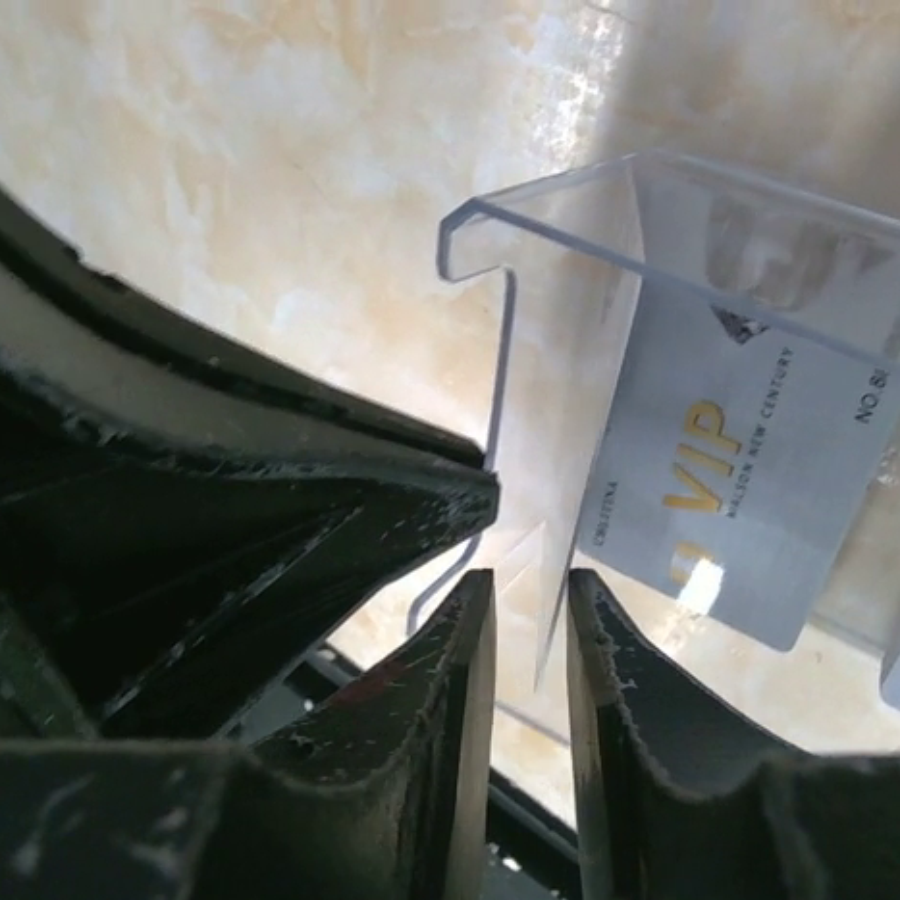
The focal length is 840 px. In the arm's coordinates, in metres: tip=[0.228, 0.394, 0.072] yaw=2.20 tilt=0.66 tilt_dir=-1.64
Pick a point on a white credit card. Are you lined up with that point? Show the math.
White credit card: pixel (754, 419)
Where the gripper would land, going straight down: (630, 491)
Offset right in the picture ~ 0.026 m
Offset up in the picture ~ 0.023 m
Picture right, in the arm's axes = (cos(yaw), sin(yaw)) = (cos(2.20), sin(2.20)) = (-0.589, 0.808)
Picture up, in the arm's axes = (-sin(yaw), cos(yaw)) = (-0.808, -0.589)
Move = offset right * picture right + offset up * picture up = 0.026 * (-0.589, 0.808) + 0.023 * (-0.808, -0.589) = (-0.034, 0.007) m
Target = tip + move = (0.228, 0.394) + (-0.034, 0.007) = (0.194, 0.401) m
Length of the move = sqrt((-0.034)**2 + 0.007**2) = 0.035 m
Lined up (within 0.02 m)? 0.035 >= 0.02, so no
